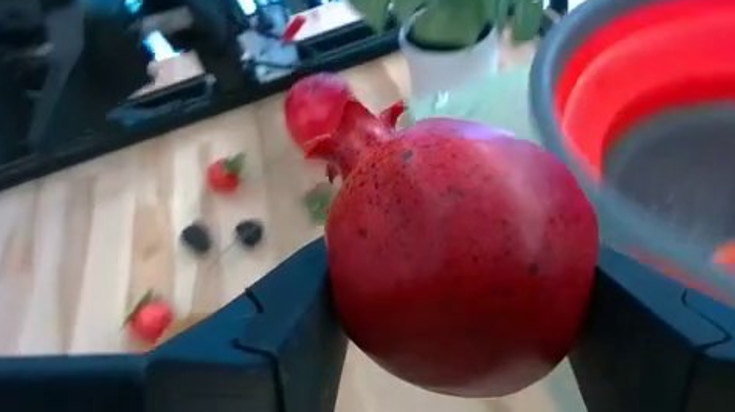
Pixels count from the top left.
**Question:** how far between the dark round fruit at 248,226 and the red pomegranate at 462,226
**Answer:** Roughly 0.411 m in a straight line.

